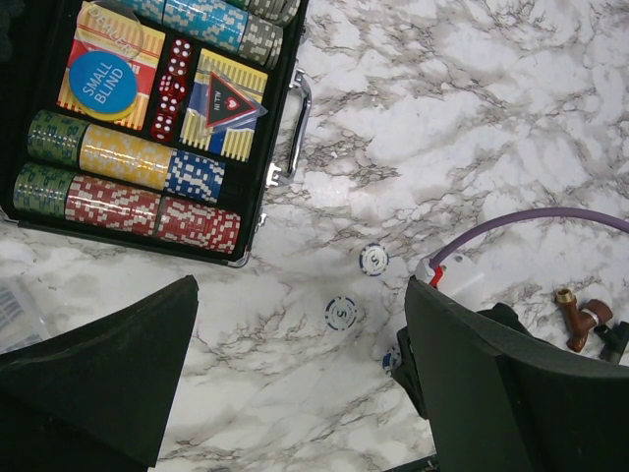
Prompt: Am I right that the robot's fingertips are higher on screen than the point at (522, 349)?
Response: Yes

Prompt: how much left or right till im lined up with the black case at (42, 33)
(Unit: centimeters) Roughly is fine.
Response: Left 21 cm

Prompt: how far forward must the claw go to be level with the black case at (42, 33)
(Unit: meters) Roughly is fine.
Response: Approx. 0.23 m

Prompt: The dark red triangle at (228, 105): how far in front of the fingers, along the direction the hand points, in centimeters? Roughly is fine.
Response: Approx. 24 cm

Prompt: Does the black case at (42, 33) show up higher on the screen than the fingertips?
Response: Yes

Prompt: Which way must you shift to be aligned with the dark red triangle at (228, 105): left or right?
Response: Left

